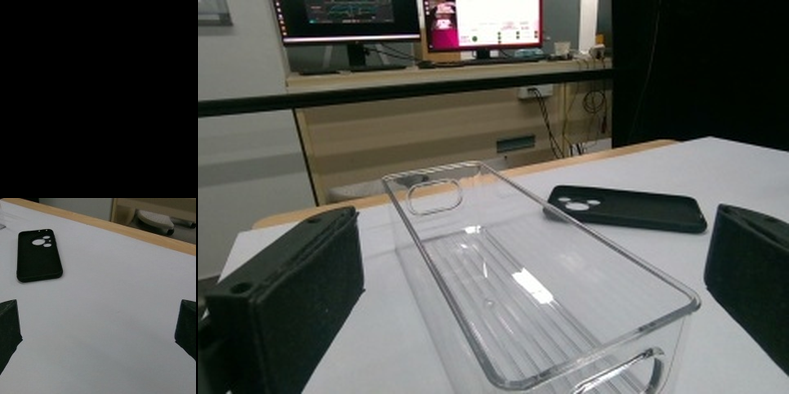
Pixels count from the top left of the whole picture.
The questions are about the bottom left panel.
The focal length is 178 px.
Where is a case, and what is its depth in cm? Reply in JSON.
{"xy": [38, 255], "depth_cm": 34.9}
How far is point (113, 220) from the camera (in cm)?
149.8
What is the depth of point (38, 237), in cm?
40.2
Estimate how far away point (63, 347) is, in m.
0.213
